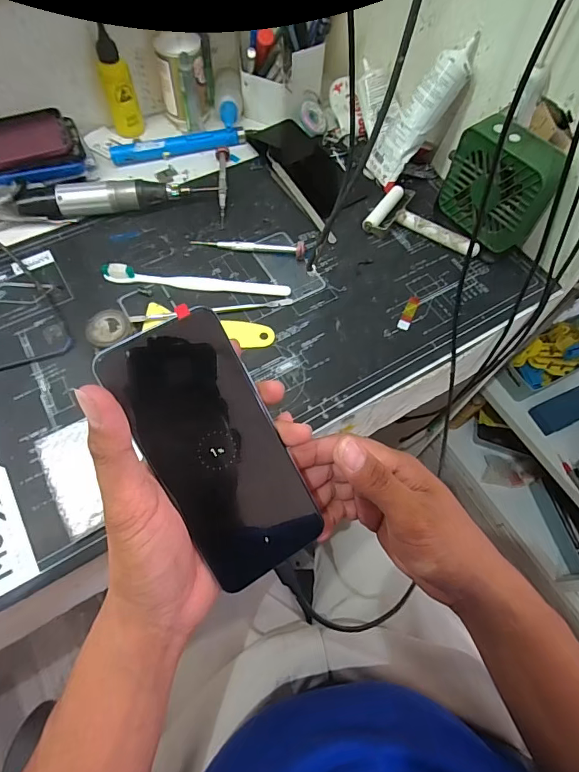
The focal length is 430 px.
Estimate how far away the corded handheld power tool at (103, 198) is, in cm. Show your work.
Edge pixels: (15, 207), (216, 187)
Real size across the view ≈ 22.2 cm
Size in the image = √((216 - 15)² + (207 - 187)²) = 202 px
Distance from the camera = focal length × real size / size in the image = 430 × 22.2 / 202 = 47.3 cm
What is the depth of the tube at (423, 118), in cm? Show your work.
Edge pixels: (479, 31), (372, 177)
Real size across the view ≈ 19.5 cm
Size in the image = √((479 - 372)² + (177 - 31)²) = 181 px
Distance from the camera = focal length × real size / size in the image = 430 × 19.5 / 181 = 46.3 cm
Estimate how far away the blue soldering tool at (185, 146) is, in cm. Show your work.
Edge pixels: (110, 157), (245, 135)
Real size across the view ≈ 16.7 cm
Size in the image = √((245 - 110)² + (157 - 135)²) = 137 px
Distance from the camera = focal length × real size / size in the image = 430 × 16.7 / 137 = 52.4 cm
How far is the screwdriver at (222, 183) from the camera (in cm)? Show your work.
Edge pixels: (222, 148), (222, 228)
Real size across the view ≈ 9.3 cm
Size in the image = 228 - 148 = 80 px
Distance from the camera = focal length × real size / size in the image = 430 × 9.3 / 80 = 50.0 cm
